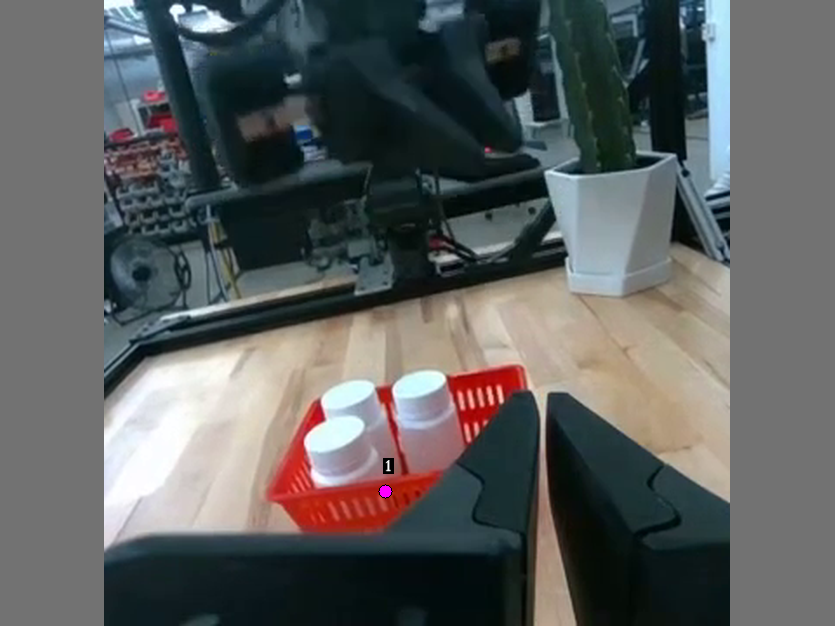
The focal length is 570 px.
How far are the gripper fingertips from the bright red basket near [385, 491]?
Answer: 21.9 cm
